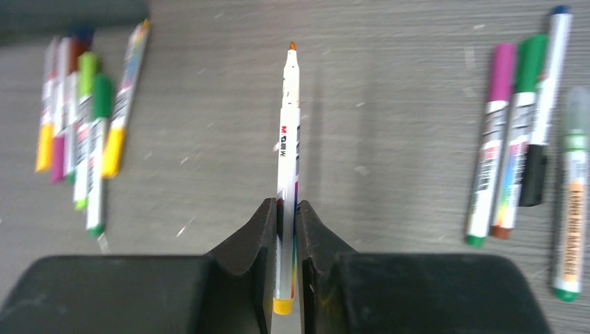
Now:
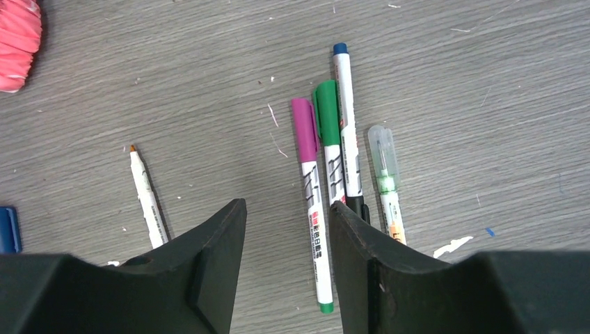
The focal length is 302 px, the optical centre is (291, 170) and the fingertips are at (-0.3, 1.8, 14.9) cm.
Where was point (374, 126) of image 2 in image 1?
[575, 89]
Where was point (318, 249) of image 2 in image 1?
[484, 182]
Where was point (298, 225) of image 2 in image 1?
[465, 159]
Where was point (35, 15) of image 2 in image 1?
out of view
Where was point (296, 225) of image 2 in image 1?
[463, 158]
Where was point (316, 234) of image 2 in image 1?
[488, 167]
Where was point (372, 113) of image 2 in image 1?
[575, 78]
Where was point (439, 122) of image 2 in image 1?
out of view
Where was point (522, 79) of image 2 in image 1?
out of view
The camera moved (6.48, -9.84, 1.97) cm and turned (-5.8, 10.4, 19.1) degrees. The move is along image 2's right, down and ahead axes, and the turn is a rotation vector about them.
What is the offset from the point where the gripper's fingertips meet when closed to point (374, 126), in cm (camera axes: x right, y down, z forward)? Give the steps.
Match in image 1: (575, 89)
Lens distortion: small
Corrected for the turn = (575, 89) rotated by (5.8, -10.4, -19.1) degrees = (455, -5)
Disparity in y = -5 - 126 = -131 px
Pixels from centre = -5 - 170 = -175 px
Depth = (focal length * move down - pixels from centre * move ahead) / disparity = (302 * (-9.84) - (-175) * 1.97) / (-131) = (-2971.68 - (-344.75)) / (-131) = -2626.93 / (-131) = 20.1 cm
Right of the camera = (x - centre x) * depth / focal length = (374 - 291) * 20.1 / 302 = 5.5 cm
Down from the camera = (y - centre y) * depth / focal length = (126 - 170) * 20.1 / 302 = -2.9 cm
Offset = (right, down, depth) - fingertips = (5.5, -2.9, 20.1) - (-0.3, 1.8, 14.9) = (5.8, -4.7, 5.2) cm
Between the fingers? no
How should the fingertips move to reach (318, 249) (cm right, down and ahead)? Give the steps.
Match in image 1: (484, 182)
Lens distortion: small
Corrected for the turn = (484, 182) rotated by (5.8, -10.4, -19.1) degrees = (406, 102)
Disparity in y = 102 - 249 = -147 px
Pixels from centre = 102 - 170 = -68 px
Depth = (focal length * move down - pixels from centre * move ahead) / disparity = (302 * (-9.84) - (-68) * 1.97) / (-147) = (-2971.68 - (-133.96)) / (-147) = -2837.72 / (-147) = 19.3 cm
Right of the camera = (x - centre x) * depth / focal length = (318 - 291) * 19.3 / 302 = 1.7 cm
Down from the camera = (y - centre y) * depth / focal length = (249 - 170) * 19.3 / 302 = 5.0 cm
Offset = (right, down, depth) - fingertips = (1.7, 5.0, 19.3) - (-0.3, 1.8, 14.9) = (2.0, 3.2, 4.4) cm
Between the fingers? no
